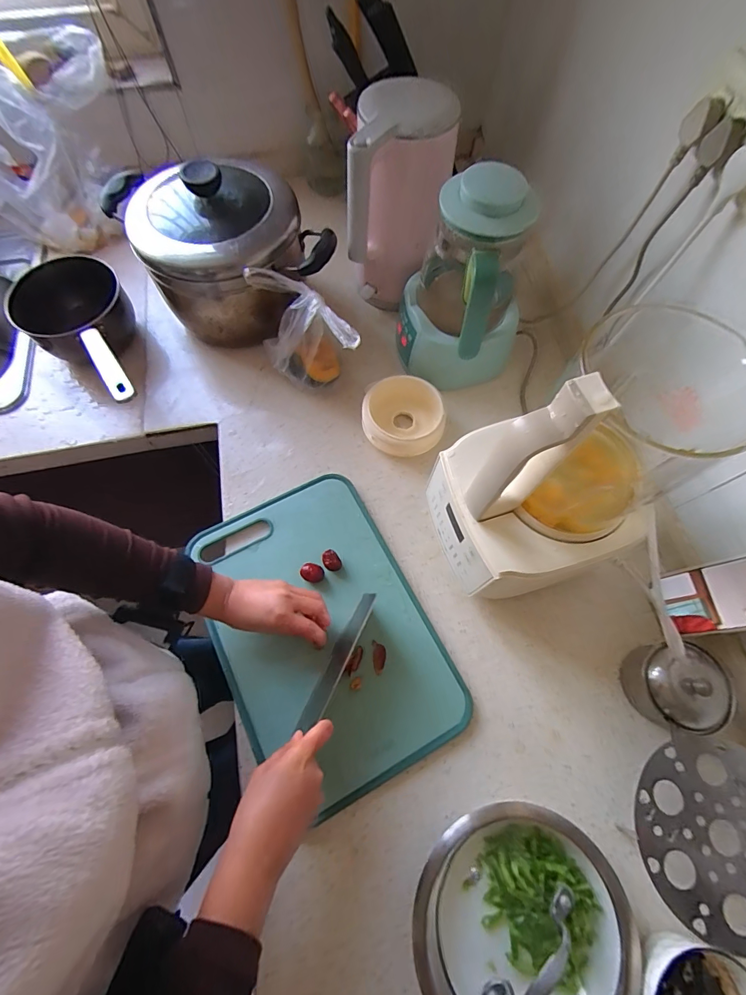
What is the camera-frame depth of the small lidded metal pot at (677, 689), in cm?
45.1
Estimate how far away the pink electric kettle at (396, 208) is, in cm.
59.3
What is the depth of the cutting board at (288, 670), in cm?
49.4
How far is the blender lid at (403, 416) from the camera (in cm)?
59.6
